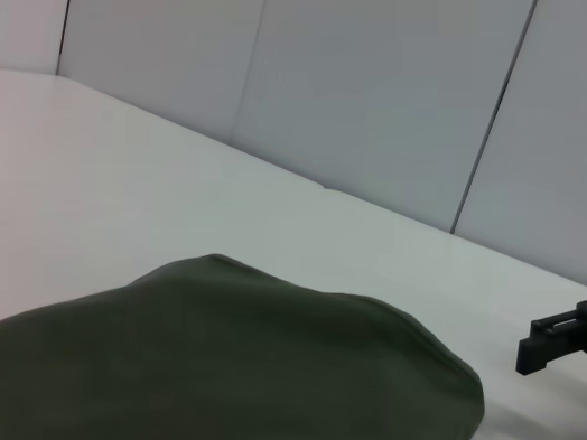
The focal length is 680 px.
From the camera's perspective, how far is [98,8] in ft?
3.79

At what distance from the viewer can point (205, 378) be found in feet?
1.20

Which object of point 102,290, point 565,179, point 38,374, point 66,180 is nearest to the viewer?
point 38,374

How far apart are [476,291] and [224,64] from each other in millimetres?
565

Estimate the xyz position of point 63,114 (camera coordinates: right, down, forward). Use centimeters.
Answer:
(-31.5, -14.4, 94.2)

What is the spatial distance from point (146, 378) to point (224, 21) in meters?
0.79

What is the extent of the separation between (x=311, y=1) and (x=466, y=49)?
23.3 centimetres

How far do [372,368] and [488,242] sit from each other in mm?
506

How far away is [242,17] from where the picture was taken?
102.6 centimetres

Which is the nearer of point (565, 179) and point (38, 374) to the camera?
point (38, 374)

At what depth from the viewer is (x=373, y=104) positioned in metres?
0.94

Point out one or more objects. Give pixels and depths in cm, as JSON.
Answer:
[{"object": "shirt", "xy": [206, 391], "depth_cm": 35.6}, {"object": "pale panelled wall", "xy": [384, 77], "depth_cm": 92.7}]

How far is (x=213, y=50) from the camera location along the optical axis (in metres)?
1.06

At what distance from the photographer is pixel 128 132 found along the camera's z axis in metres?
0.94

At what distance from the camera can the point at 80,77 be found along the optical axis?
47.05 inches

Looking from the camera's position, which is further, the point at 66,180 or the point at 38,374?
the point at 66,180

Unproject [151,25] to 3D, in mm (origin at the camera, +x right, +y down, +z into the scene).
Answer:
(-227, -313, 1108)

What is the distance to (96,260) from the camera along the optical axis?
1.642 feet
